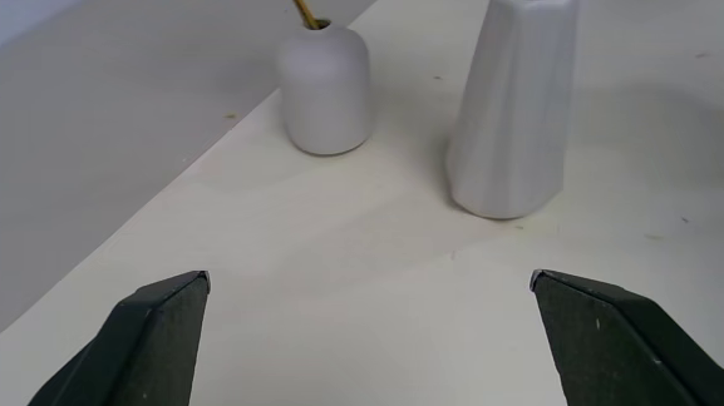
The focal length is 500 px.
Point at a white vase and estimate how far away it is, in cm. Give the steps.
Pixel: (505, 162)
Endpoints: (464, 92), (569, 103)
Size in pixels = √((569 - 464)² + (103 - 92)²) = 106 px
Physical size ≈ 5.9 cm
Depth = focal length · physical size / size in pixels = 500 · 5.9 / 106 = 27.8 cm
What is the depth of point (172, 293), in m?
0.084
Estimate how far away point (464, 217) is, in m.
0.341
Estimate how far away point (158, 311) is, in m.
0.076
